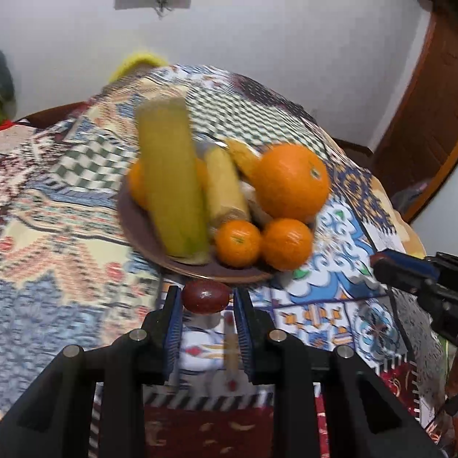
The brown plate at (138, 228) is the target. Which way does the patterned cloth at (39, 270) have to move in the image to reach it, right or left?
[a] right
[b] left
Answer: [a]
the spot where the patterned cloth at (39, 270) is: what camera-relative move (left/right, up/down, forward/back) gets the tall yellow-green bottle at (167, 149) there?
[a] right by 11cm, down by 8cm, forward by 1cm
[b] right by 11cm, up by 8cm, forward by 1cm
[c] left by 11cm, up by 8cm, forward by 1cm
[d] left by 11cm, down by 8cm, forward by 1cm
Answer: [d]
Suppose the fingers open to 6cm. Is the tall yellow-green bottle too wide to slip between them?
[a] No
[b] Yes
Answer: [a]
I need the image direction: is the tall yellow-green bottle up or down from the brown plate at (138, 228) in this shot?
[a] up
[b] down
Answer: [a]
